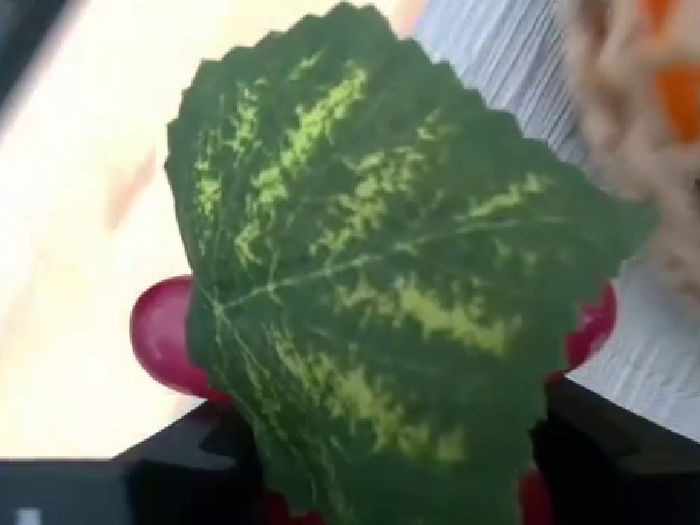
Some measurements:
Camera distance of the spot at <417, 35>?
Measured from the camera, the spot at <417, 35> is 15.7 centimeters away.
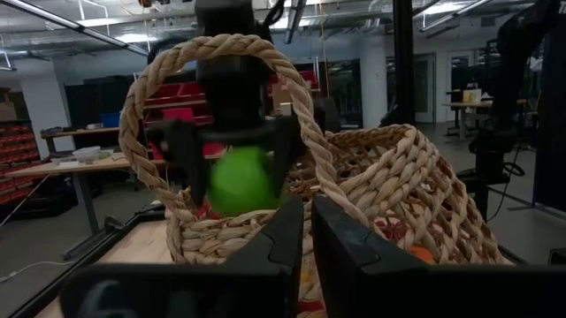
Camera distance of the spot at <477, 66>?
Measured from the camera, the spot at <477, 66> is 488.8 centimeters away.
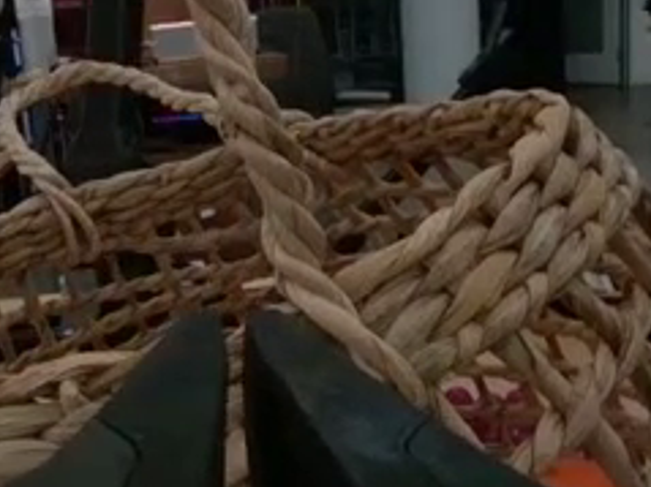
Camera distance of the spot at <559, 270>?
Measured from the camera, the spot at <559, 270> is 16.5 centimeters away.
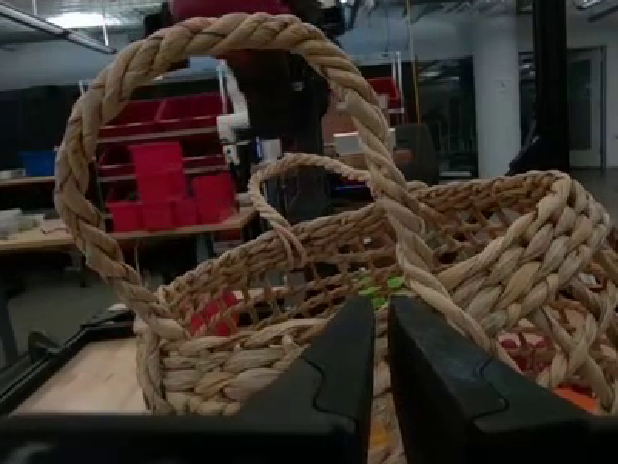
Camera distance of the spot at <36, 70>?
Measured from the camera, the spot at <36, 70> is 505.6 centimeters away.
